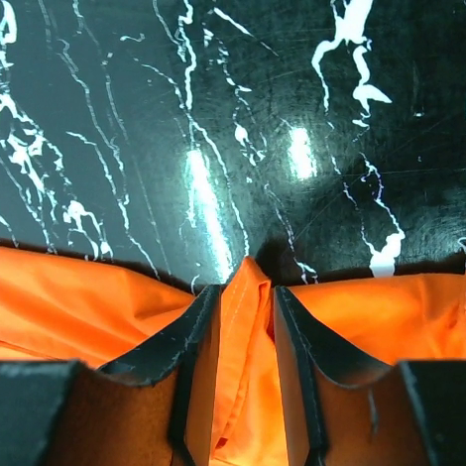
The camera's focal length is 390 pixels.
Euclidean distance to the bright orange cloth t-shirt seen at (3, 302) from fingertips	27 cm
